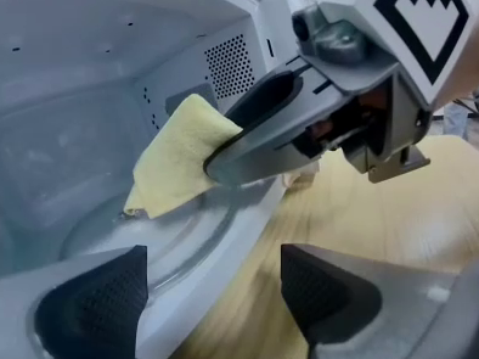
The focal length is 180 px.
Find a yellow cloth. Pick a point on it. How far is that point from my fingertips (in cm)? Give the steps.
Where the fingertips would meet: at (230, 241), depth ≈ 11.0 cm
Yellow cloth: at (170, 175), depth ≈ 14.6 cm
Forward = object depth - fingertip depth = 14.6 - 11.0 = 3.6 cm
Right of the fingertips ≈ -4.6 cm
Down from the fingertips ≈ -3.8 cm
Straight-line distance = √(forward² + right² + down²) = √(3.6² + (-4.6)² + (-3.8)²) = 7.0 cm
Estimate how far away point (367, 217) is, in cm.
15.4
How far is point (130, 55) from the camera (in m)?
0.228
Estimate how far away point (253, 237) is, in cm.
14.5
